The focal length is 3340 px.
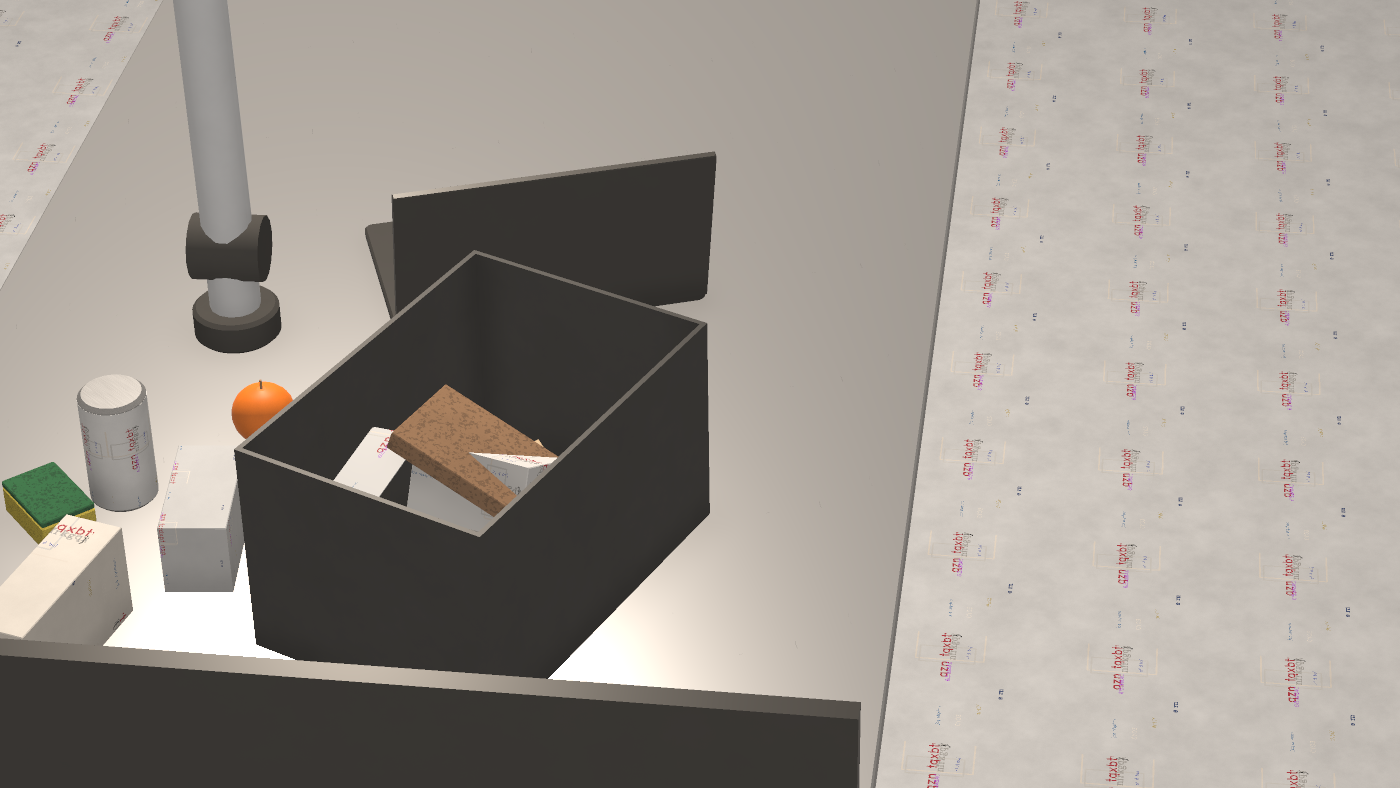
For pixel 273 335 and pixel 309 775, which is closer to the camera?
pixel 309 775

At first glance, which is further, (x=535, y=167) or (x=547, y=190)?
(x=535, y=167)

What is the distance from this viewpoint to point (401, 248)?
336.8 centimetres

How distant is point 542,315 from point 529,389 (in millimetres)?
95

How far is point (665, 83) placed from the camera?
12.863ft

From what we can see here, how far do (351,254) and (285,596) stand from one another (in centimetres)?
69.8

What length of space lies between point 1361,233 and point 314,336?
2.031m

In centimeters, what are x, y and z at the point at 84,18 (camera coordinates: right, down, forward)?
(-102.8, -62.7, 557.0)

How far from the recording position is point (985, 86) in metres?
5.340

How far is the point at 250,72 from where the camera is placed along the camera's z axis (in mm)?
3956

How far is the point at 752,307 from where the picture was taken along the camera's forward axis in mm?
3520

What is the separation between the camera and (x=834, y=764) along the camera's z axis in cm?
249.1

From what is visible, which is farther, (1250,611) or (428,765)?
(1250,611)

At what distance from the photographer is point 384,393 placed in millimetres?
3126

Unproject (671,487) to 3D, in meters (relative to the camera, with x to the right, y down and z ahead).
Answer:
(-0.027, 0.088, 3.129)

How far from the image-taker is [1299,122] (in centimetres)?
523.2

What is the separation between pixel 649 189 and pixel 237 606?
2.040 feet
